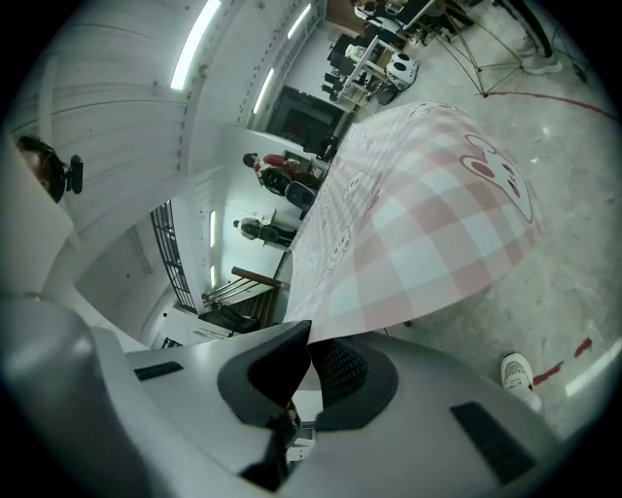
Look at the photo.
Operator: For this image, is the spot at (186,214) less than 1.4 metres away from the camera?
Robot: No
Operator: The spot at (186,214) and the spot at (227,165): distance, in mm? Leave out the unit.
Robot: 1347
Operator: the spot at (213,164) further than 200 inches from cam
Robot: No
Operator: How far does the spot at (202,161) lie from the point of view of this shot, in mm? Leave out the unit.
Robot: 2260
